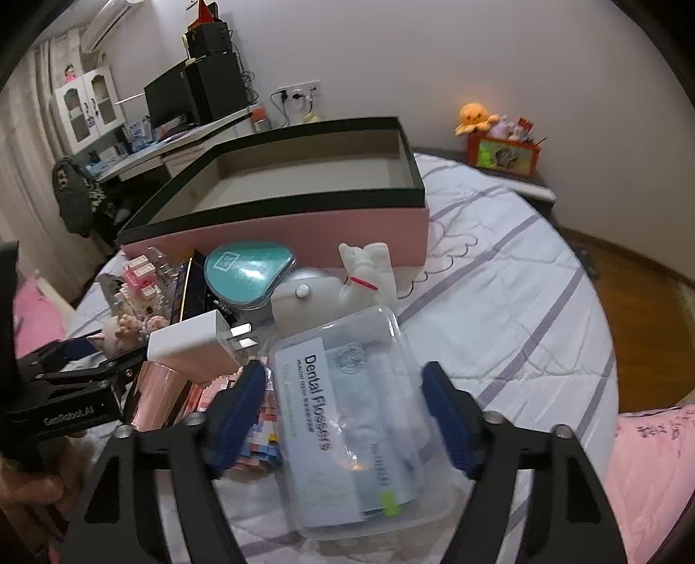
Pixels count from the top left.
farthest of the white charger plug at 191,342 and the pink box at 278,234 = The pink box.
